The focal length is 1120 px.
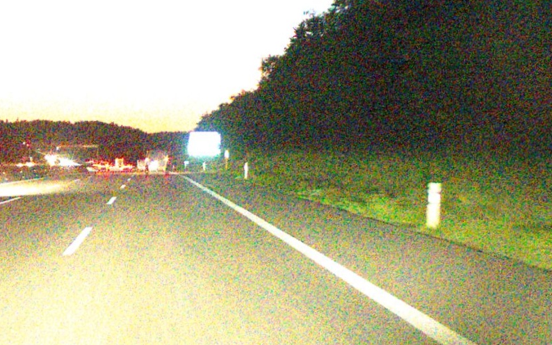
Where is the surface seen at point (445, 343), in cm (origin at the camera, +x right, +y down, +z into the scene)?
(142, 138, 969)

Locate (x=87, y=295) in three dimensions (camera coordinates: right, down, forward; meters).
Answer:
(-2.05, 1.28, 12.10)

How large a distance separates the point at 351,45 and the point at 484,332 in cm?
6823

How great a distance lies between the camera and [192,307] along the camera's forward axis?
11428mm

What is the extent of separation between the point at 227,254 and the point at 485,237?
5651mm

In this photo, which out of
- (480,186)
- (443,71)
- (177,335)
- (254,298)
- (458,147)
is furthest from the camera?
(443,71)

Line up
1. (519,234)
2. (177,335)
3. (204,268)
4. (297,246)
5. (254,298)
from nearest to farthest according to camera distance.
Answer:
(177,335) < (254,298) < (204,268) < (297,246) < (519,234)

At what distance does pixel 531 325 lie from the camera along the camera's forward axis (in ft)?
35.4

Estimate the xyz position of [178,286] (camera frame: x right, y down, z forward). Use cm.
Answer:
(-115, 128, 1314)

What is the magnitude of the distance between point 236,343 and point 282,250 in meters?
9.28

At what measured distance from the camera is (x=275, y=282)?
13.9m

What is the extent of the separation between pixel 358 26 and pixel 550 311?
65.6 m

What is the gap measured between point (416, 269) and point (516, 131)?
22.9 m

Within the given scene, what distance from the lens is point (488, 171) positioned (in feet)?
117

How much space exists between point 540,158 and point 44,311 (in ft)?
77.5

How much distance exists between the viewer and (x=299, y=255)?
1782 cm

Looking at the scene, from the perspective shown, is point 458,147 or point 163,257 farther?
point 458,147

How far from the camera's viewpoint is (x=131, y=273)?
14.6m

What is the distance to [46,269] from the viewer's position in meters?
14.9

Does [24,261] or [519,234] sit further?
[519,234]

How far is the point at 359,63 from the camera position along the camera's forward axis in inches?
2859

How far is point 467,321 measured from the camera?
11.0 m

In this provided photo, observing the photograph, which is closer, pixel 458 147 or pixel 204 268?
pixel 204 268
